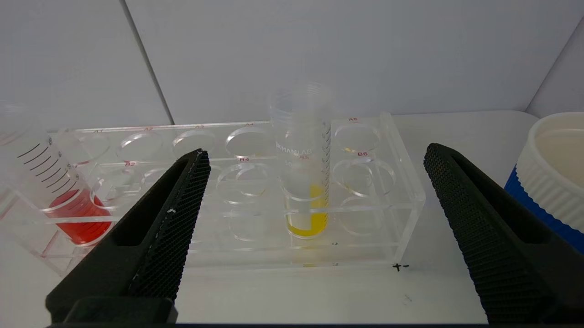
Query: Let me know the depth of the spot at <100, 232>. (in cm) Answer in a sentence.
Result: The distance from the camera to the spot at <100, 232> is 19.3 cm.
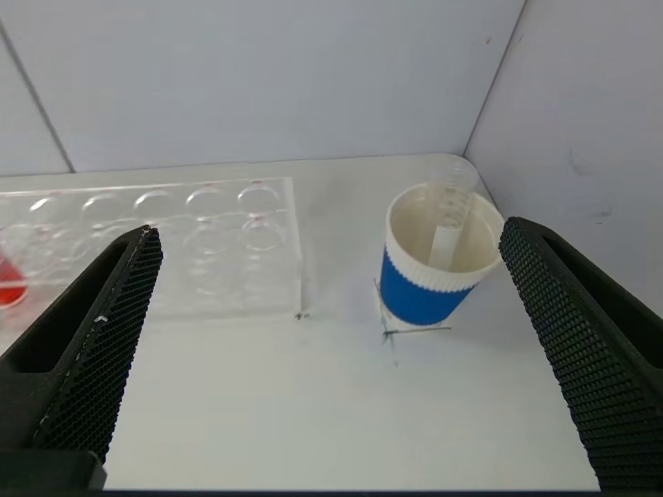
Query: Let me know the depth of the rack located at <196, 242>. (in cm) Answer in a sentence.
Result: The distance from the camera to the rack located at <196, 242> is 30.2 cm.
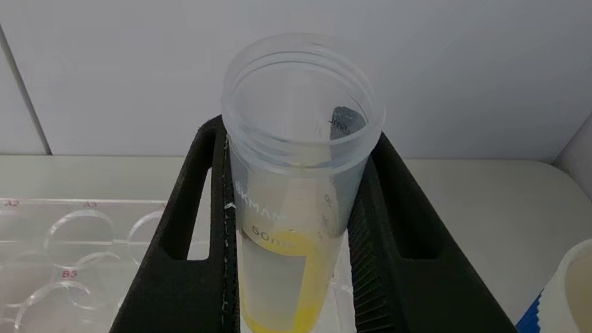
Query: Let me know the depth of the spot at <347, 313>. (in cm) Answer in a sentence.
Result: The distance from the camera to the spot at <347, 313> is 25.3 cm.
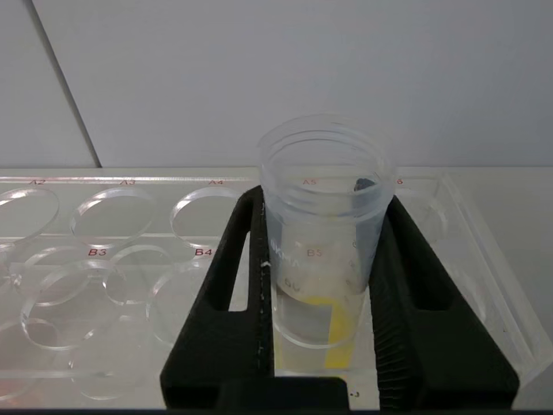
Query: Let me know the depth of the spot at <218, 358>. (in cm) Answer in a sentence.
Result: The distance from the camera to the spot at <218, 358> is 7.0 cm.
